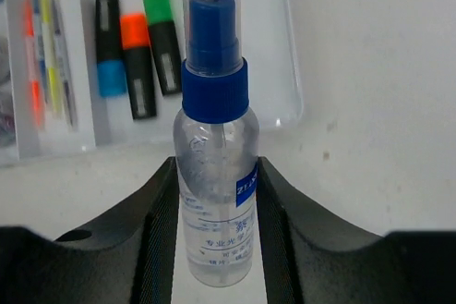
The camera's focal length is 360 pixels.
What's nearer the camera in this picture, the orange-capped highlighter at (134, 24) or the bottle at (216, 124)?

The bottle

